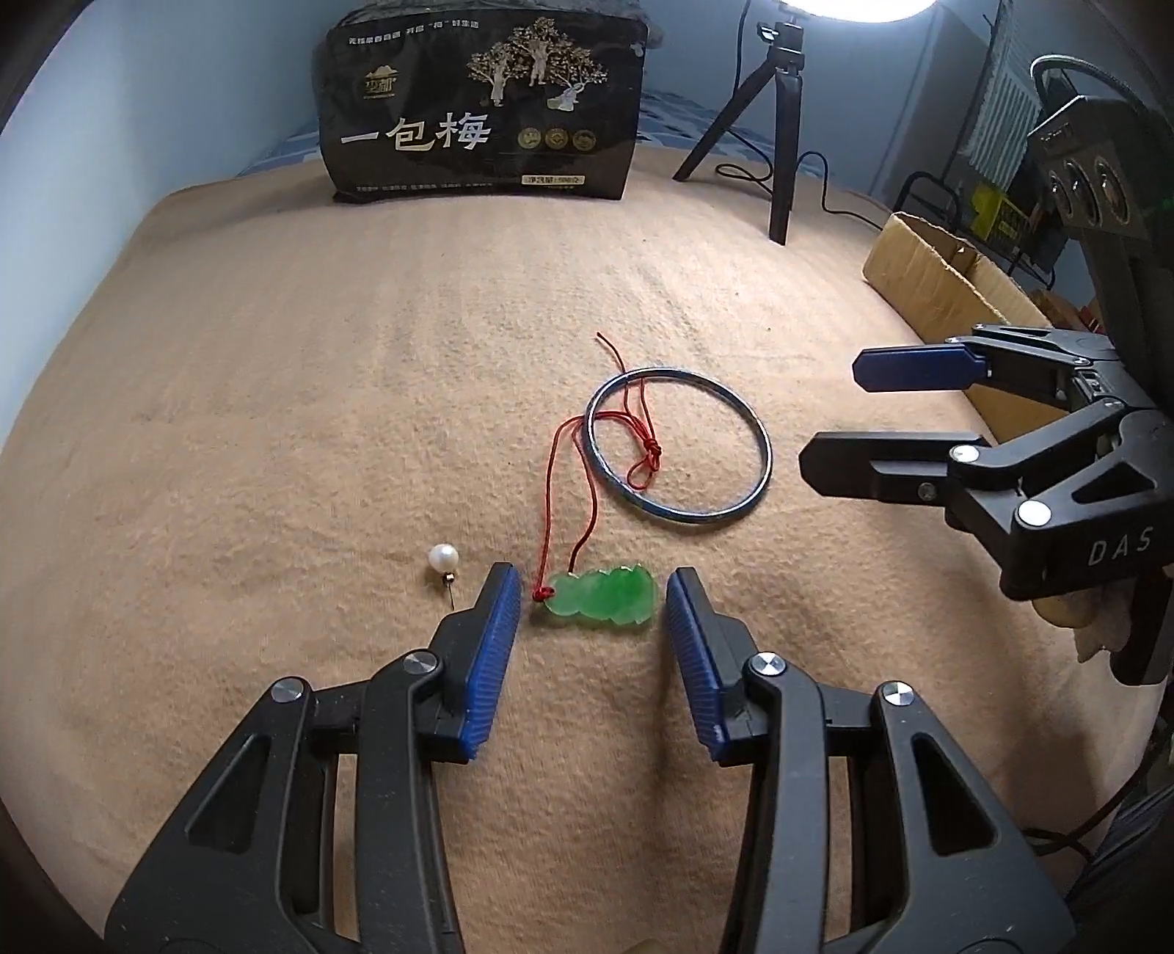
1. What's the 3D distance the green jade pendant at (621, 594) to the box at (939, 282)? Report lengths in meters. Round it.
0.29 m
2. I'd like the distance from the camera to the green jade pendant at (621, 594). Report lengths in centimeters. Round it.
12 cm
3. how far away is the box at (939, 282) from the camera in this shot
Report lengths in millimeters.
213 mm
